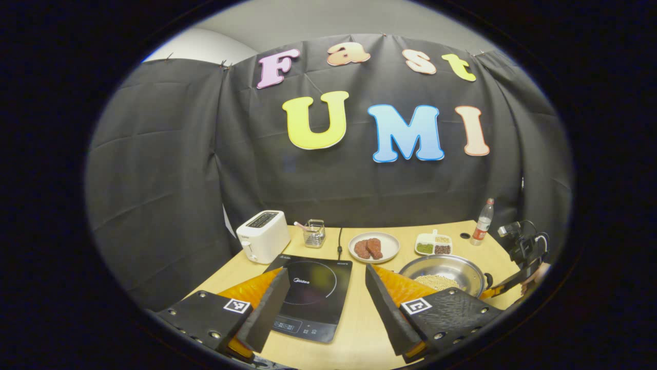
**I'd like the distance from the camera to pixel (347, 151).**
78.3cm

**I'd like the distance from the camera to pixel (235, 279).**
45.1cm

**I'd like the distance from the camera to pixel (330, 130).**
76.1cm

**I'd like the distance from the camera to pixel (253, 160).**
88.4cm

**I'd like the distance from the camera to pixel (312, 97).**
74.4cm

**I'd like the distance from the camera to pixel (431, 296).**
6.6cm

